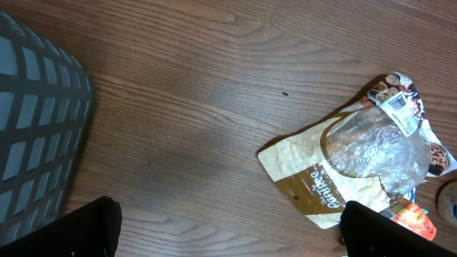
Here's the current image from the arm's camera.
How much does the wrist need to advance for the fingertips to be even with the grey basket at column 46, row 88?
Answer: 4.1in
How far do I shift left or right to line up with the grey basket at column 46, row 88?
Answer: 5.6in left
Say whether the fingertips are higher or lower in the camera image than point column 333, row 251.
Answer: higher
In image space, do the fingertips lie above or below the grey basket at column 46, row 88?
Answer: below
